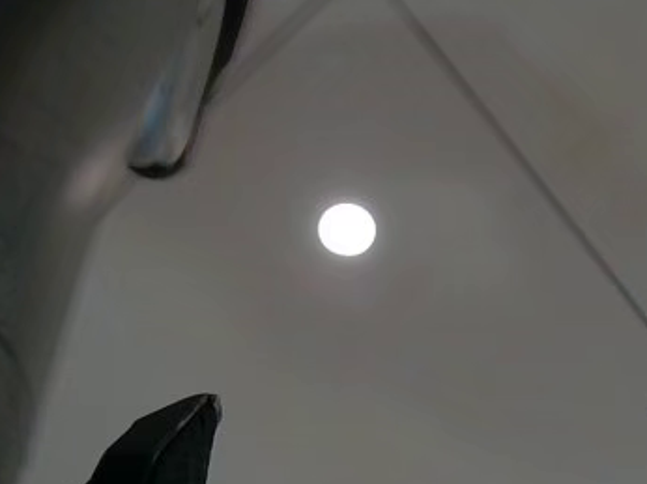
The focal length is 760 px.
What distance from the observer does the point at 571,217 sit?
68.9 cm

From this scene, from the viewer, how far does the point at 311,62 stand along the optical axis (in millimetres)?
651

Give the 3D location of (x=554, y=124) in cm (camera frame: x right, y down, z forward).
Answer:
(20.3, -10.3, 66.2)

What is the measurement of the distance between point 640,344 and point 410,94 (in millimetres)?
338

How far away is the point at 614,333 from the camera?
2.373 ft

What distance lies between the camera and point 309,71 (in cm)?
65.4

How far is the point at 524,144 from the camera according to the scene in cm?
66.8

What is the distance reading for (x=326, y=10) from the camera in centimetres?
63.8

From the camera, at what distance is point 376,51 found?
64.8 centimetres

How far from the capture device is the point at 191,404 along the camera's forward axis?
0.11 metres

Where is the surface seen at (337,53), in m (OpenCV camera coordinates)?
(0.013, -0.157, 0.649)

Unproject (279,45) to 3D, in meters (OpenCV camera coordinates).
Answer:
(-0.035, -0.161, 0.646)

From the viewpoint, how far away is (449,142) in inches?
26.54
